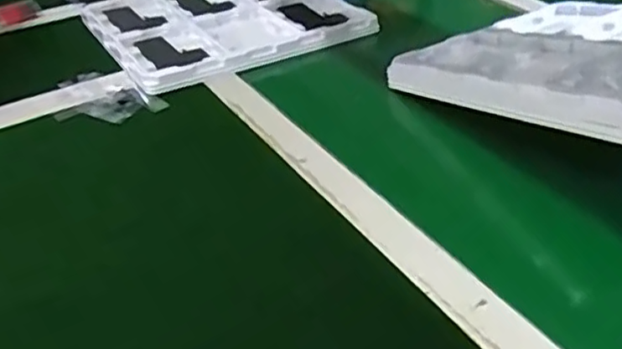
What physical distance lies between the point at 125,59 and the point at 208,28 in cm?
11.5

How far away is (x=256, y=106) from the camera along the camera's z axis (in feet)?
2.248

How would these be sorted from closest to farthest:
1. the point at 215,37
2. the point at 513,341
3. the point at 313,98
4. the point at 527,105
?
the point at 513,341 → the point at 527,105 → the point at 215,37 → the point at 313,98

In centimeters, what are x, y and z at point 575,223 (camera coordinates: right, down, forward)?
(29.1, 5.4, 69.6)

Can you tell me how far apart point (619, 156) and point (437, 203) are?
271 millimetres

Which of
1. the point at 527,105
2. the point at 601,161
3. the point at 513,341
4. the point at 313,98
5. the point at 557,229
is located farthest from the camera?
the point at 313,98

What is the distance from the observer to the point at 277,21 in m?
0.906

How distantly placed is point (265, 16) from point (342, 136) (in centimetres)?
24.0

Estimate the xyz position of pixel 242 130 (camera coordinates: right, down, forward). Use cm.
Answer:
(-7.0, -4.5, 67.0)

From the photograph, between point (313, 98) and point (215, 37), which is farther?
point (313, 98)

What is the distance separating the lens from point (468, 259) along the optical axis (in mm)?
837

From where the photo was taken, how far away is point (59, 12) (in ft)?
3.564

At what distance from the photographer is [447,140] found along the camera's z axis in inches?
29.83

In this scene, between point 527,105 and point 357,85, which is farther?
point 357,85

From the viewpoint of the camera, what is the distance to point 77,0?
1138 mm

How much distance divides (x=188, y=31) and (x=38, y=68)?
12.19 inches

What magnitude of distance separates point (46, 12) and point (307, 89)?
0.470 metres

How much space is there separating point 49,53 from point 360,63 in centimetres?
49.7

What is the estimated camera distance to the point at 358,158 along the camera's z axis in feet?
3.548

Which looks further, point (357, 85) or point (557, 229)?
point (357, 85)

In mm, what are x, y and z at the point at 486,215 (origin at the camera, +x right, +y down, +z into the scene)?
(220, 52, 797)

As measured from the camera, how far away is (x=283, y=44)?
2.626 ft

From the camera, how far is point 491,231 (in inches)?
31.50
